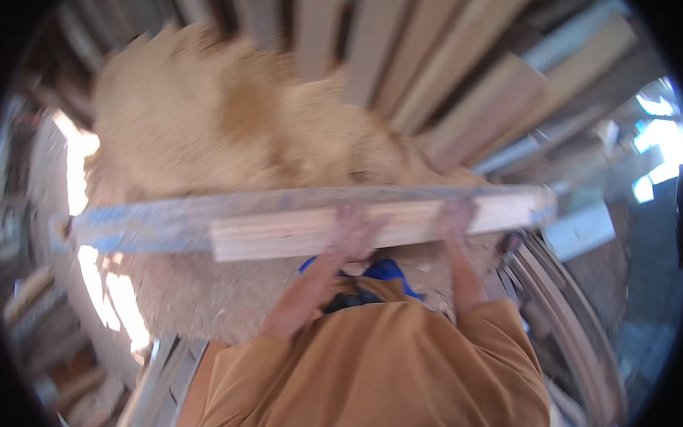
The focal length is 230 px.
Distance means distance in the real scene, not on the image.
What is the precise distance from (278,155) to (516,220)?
0.89 metres

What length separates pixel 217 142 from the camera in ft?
2.23

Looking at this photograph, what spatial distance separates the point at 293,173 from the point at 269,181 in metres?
0.10

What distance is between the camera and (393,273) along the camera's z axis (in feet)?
2.50

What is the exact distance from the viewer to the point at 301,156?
2.733ft

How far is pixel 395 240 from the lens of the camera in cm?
57.3

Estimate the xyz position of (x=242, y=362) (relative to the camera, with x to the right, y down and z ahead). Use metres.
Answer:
(-0.134, 0.202, 0.243)

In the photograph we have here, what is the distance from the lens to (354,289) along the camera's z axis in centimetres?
52.3

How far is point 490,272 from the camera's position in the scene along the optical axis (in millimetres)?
1417

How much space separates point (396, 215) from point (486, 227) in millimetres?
312

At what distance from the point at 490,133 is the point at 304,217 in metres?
0.87

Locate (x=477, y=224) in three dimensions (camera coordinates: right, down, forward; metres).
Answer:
(0.407, 0.032, 0.605)

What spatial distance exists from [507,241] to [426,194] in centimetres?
114.3

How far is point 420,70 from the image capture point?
64.6 centimetres

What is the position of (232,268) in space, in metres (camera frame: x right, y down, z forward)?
(-0.666, 0.339, 1.275)

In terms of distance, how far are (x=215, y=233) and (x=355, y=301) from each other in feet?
1.31

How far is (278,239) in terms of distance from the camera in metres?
0.57

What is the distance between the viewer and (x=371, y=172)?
1017 mm
